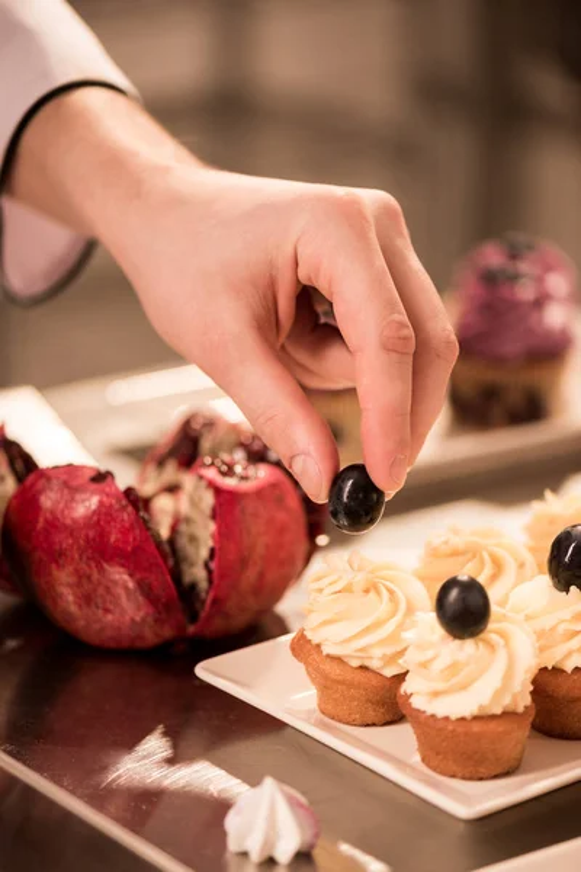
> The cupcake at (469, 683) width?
Maybe 5 centimetres.
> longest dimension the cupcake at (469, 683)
Somewhere around 7 centimetres.
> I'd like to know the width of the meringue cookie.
Just about 3 centimetres.
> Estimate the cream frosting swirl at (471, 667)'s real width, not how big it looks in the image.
roughly 5 centimetres
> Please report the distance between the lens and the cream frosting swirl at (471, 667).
Roughly 84 centimetres from the viewpoint.
